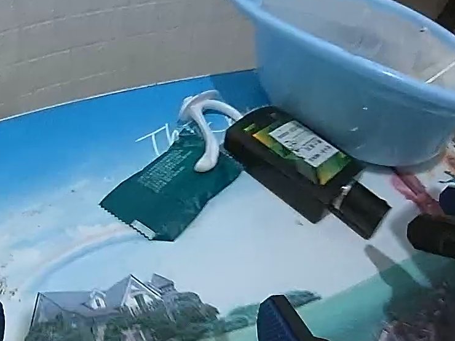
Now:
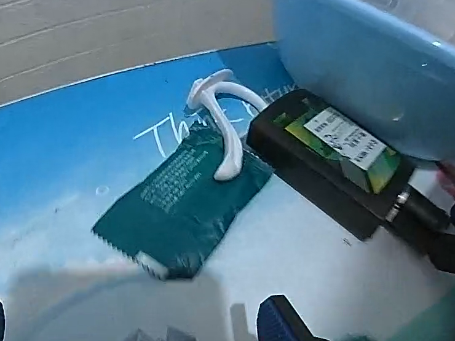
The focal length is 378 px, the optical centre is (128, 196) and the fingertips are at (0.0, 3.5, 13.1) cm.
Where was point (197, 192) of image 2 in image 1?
[181, 179]
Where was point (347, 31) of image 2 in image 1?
[310, 62]
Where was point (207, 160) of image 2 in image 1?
[191, 157]
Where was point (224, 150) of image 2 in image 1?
[204, 151]
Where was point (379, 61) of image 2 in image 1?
[336, 85]
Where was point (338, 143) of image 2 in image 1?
[296, 147]
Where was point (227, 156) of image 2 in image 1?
[205, 155]
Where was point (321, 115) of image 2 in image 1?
[285, 126]
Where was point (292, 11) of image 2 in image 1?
[267, 45]
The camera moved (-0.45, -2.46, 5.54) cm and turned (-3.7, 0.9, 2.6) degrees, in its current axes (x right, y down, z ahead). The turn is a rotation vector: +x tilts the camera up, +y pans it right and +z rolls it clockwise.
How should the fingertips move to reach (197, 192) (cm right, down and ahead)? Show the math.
Match in image 1: (181, 179)
Lens distortion: small
With the camera's turn undone = (181, 179) rotated by (3.7, -0.9, -2.6) degrees = (174, 152)
Shift in y = 152 - 192 = -40 px
Pixels from centre = 152 - 196 = -44 px
Depth = (focal length * move down - pixels from centre * move ahead) / shift = (378 * (-2.46) - (-44) * 5.54) / (-40) = (-929.88 - (-243.76)) / (-40) = -686.12 / (-40) = 17.2 cm
Right of the camera = (x - centre x) * depth / focal length = (197 - 128) * 17.2 / 378 = 3.1 cm
Down from the camera = (y - centre y) * depth / focal length = (192 - 196) * 17.2 / 378 = -0.2 cm
Offset = (right, down, depth) - fingertips = (3.1, -0.2, 17.2) - (0.0, 3.5, 13.1) = (3.1, -3.7, 4.1) cm
Between the fingers? no
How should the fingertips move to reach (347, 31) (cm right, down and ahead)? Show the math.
Match in image 1: (310, 62)
Lens distortion: too large to triangulate
Depth by eye ~ 14.8 cm
Right of the camera ~ 10.6 cm
Down from the camera ~ -8.0 cm
Offset = (right, down, depth) - fingertips = (10.6, -8.0, 14.8) - (0.0, 3.5, 13.1) = (10.6, -11.5, 1.7) cm
Between the fingers? no
